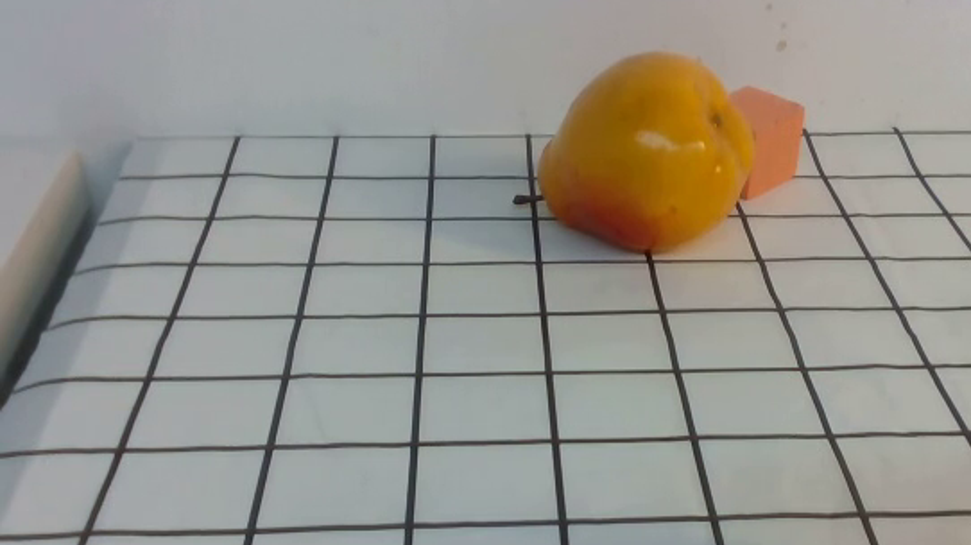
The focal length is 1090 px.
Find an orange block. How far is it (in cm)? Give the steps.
Position in the image: (774, 115)
Edges: (766, 91), (776, 186)
Apparent span = √((776 − 766)² + (186 − 91)²) = 96 px
Actual span ≈ 4.5 cm
Distance = focal length × actual span ÷ apparent span = 1090 × 4.5 ÷ 96 = 51.1 cm
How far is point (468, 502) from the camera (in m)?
0.358
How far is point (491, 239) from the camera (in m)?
0.492
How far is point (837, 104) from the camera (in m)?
0.587
